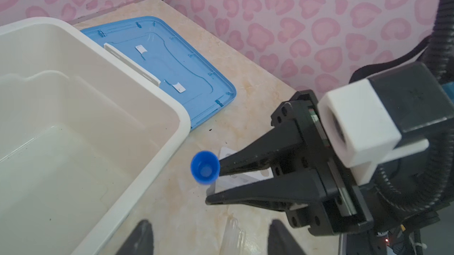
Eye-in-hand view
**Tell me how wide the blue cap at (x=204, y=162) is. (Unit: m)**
0.020

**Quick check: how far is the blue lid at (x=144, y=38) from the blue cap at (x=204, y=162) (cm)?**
51.9

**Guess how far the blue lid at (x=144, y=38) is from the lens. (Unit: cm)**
62.2

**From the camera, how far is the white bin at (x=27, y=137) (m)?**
0.357

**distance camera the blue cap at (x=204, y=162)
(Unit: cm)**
16.4

